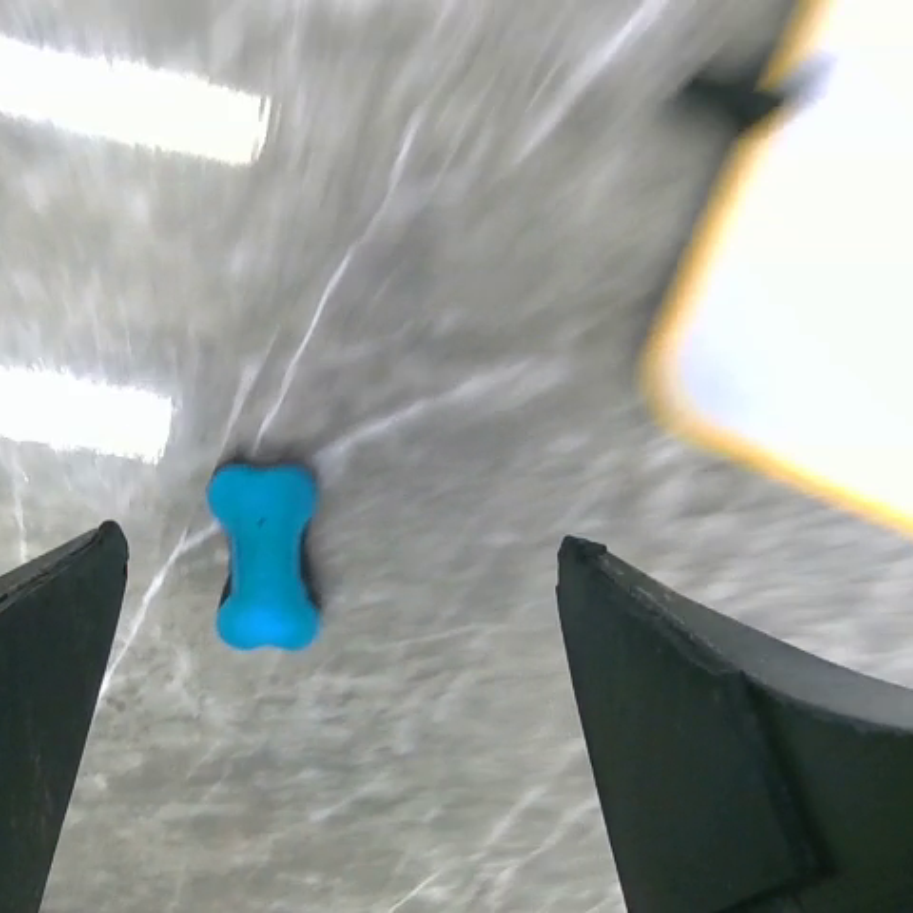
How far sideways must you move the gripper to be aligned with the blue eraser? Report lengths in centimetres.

3.1 centimeters to the left, roughly.

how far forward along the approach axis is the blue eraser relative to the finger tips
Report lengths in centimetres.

7.0 centimeters along the approach axis.

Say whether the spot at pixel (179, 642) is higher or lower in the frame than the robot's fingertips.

The spot at pixel (179, 642) is lower in the frame.

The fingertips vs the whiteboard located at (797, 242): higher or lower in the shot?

The fingertips are lower in the shot.

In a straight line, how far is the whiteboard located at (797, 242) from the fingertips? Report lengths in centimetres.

I'd put it at 22.6 centimeters.

